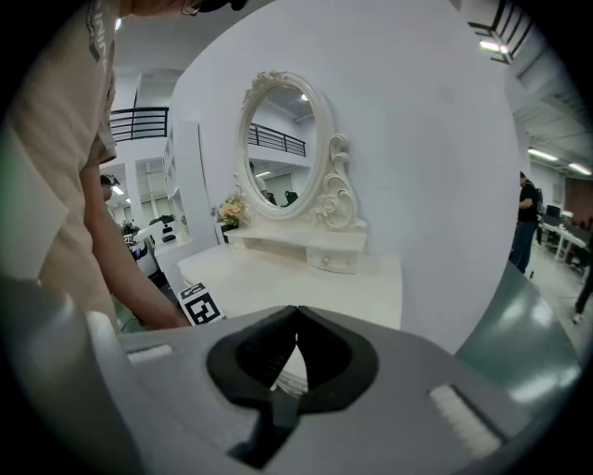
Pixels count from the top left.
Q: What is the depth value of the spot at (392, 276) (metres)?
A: 0.349
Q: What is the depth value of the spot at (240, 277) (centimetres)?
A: 46.3
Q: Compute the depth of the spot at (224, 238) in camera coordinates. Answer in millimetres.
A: 906
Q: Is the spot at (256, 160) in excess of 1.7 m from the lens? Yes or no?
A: No
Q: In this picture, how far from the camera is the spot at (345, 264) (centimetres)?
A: 39.3
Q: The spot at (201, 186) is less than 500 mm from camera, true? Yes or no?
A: No
